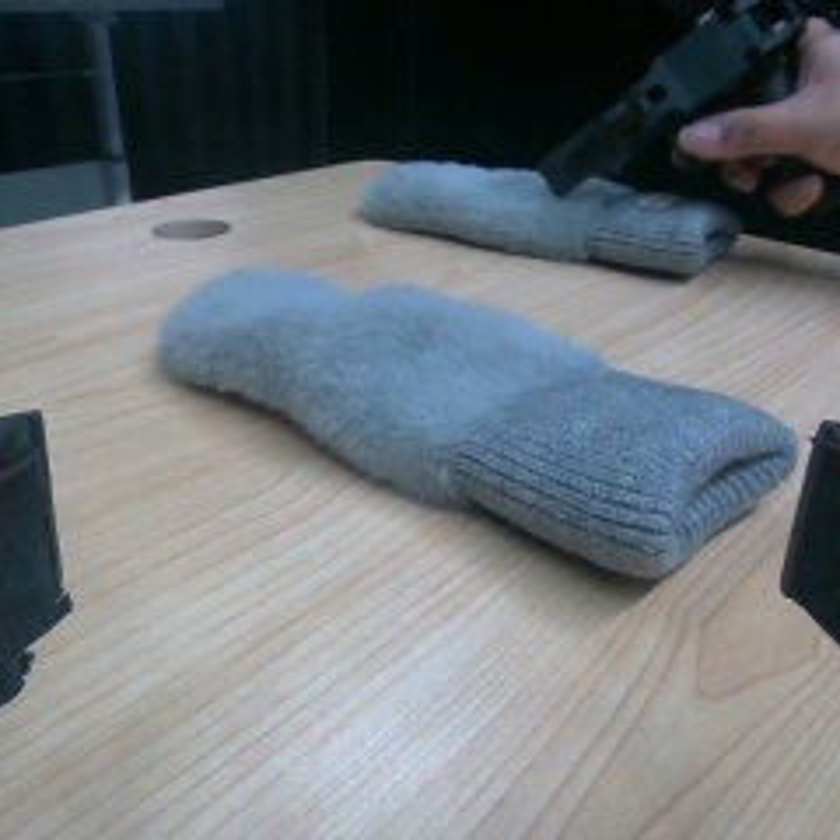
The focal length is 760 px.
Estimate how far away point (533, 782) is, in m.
0.147
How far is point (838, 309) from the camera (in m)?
0.374
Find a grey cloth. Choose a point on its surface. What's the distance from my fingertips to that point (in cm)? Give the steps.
Where the fingertips would meet: pixel (415, 470), depth ≈ 11.4 cm
Grey cloth: pixel (460, 404), depth ≈ 23.1 cm
Ahead = object depth - fingertip depth = 23.1 - 11.4 = 11.7 cm
Right of the fingertips ≈ 2.4 cm
Down from the fingertips ≈ -1.2 cm
Total distance = sqrt(ahead^2 + right^2 + down^2) = sqrt(11.7^2 + 2.4^2 + (-1.2)^2) = 12.0 cm
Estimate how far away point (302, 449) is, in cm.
25.5
